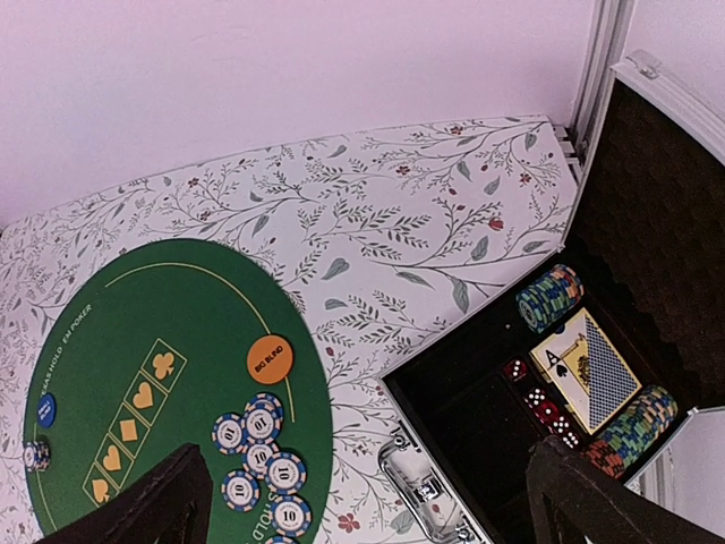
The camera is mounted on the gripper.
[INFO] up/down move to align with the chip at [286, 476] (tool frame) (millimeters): 210 down
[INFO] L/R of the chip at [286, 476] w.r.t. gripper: left
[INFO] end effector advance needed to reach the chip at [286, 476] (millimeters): 137
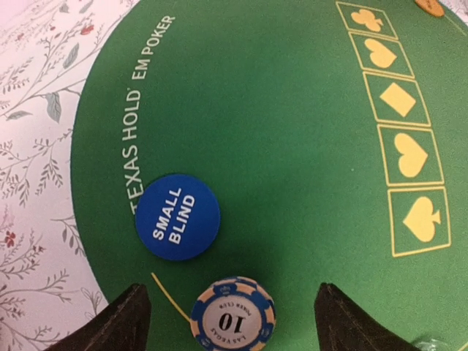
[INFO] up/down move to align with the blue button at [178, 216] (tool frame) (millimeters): 8 up
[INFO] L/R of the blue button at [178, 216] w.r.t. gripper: left
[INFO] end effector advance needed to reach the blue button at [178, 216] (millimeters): 48
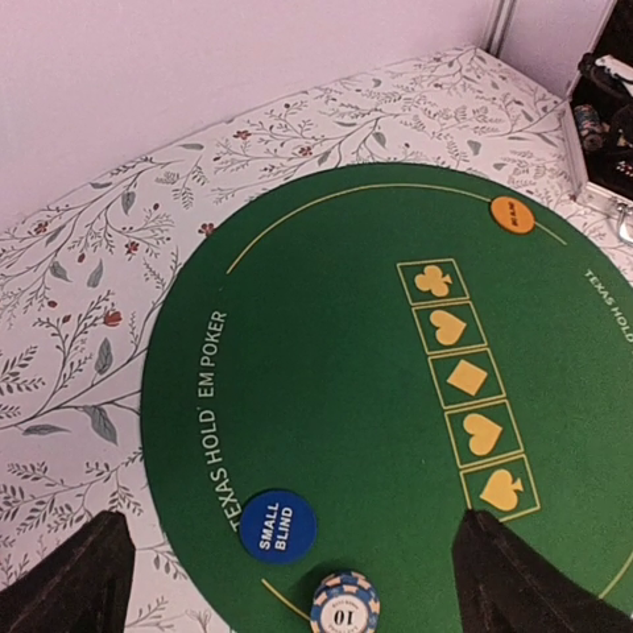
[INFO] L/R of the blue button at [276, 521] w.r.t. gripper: left
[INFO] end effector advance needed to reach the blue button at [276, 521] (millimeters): 119
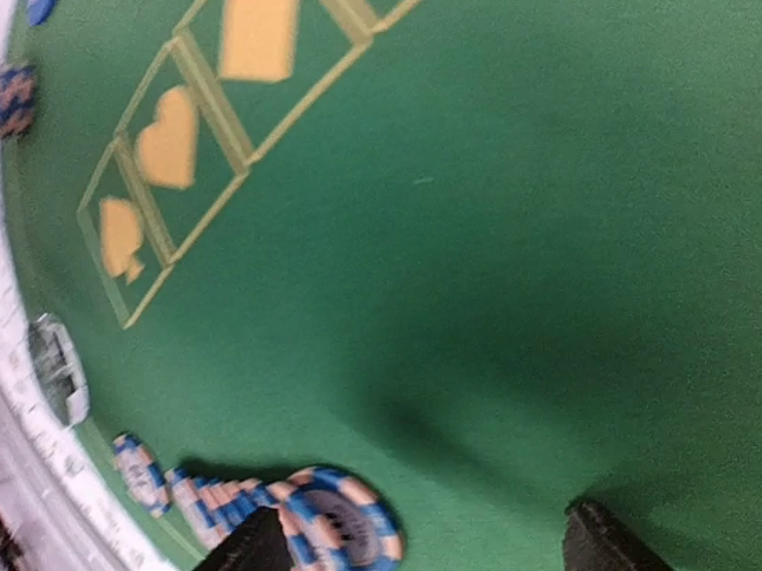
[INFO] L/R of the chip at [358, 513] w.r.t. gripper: left
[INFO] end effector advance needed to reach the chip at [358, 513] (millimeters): 17
